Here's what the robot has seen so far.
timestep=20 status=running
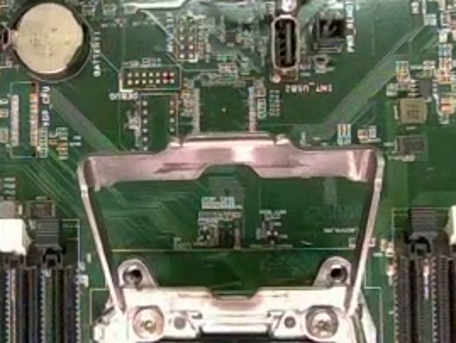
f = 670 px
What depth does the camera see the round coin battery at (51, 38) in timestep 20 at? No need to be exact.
It's roughly 18 cm from the lens.
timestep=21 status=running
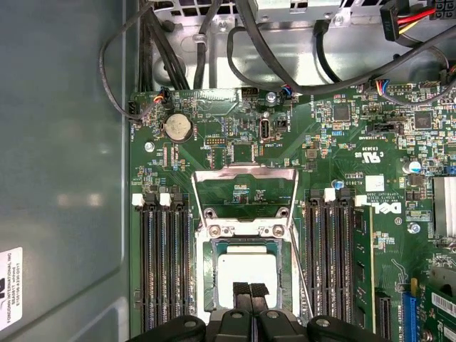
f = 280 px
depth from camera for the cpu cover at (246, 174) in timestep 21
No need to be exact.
About 21 cm from the camera.
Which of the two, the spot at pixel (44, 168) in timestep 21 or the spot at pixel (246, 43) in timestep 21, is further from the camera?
The spot at pixel (246, 43) in timestep 21 is deeper.
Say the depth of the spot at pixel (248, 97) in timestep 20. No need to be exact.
It's 19 cm away.
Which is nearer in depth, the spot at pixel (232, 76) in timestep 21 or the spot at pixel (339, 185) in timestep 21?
The spot at pixel (339, 185) in timestep 21, I think.
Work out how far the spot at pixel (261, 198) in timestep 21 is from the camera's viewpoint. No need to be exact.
Roughly 21 cm.
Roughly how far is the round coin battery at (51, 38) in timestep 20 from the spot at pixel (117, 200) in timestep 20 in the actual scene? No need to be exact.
~5 cm
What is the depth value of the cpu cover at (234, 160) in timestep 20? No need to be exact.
Estimated at 19 cm.
